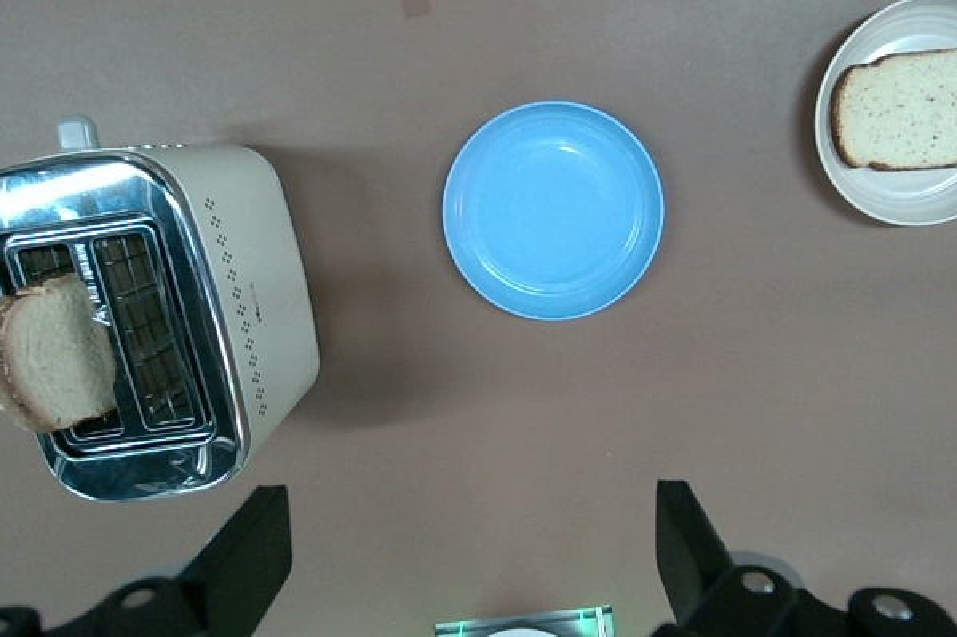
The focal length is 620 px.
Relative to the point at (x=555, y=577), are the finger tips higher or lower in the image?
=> higher
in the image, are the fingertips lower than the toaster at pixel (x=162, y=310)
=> yes
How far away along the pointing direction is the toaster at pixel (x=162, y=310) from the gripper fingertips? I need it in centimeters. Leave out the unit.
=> 27.4
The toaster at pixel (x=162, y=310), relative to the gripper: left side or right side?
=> left
